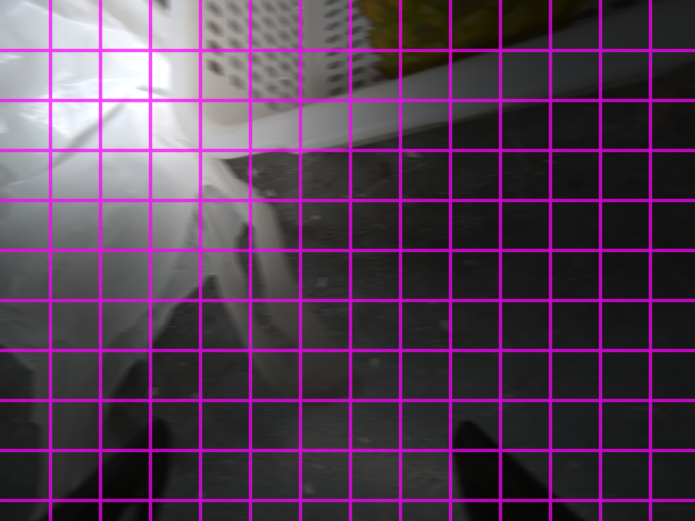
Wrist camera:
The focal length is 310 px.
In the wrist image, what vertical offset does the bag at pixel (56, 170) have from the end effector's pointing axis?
25 millimeters up
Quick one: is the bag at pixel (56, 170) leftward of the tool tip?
yes
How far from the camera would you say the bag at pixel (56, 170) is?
295 millimeters
